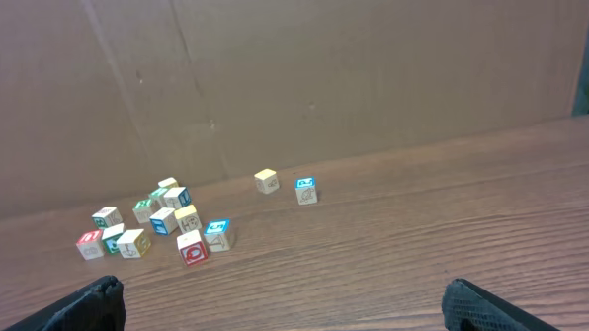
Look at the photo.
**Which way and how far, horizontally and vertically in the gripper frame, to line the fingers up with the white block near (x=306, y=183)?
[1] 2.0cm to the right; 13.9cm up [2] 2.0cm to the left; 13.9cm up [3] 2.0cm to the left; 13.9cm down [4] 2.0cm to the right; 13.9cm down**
4

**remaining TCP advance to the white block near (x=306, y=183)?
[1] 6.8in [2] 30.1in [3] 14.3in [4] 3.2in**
3

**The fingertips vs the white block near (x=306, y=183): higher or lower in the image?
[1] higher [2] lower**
2

